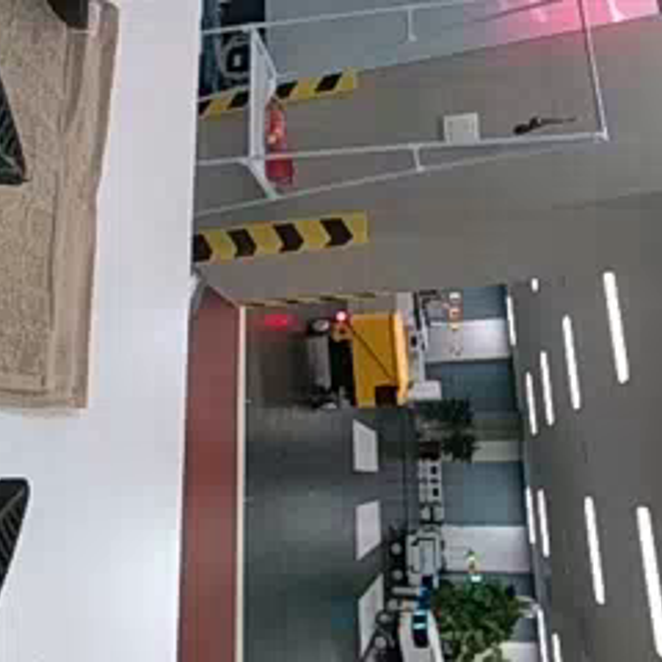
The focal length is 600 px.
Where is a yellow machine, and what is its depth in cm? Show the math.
Location: (357, 343)
Edges: (359, 315), (359, 406)
Apparent size = 406 - 315 = 91 px
True size ≈ 70.6 cm
Depth = focal length × true size / apparent size = 600 × 70.6 / 91 = 465.5 cm
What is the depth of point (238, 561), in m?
3.00
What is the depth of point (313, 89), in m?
2.40
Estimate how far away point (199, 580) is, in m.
2.55
